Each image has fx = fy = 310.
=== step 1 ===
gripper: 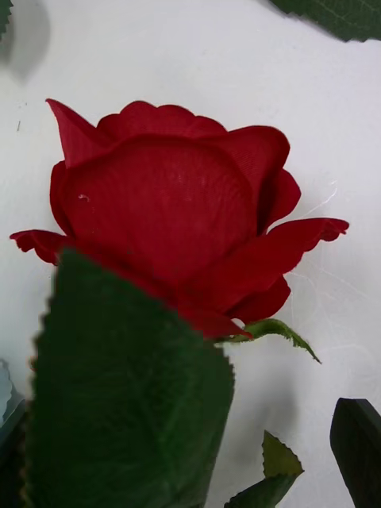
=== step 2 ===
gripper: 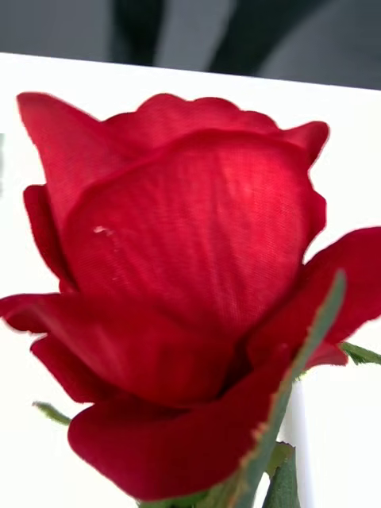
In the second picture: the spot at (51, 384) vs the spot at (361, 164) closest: spot at (51, 384)
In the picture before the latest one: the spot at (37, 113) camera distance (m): 0.136
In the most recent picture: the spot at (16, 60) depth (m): 0.241
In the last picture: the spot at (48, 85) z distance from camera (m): 0.245
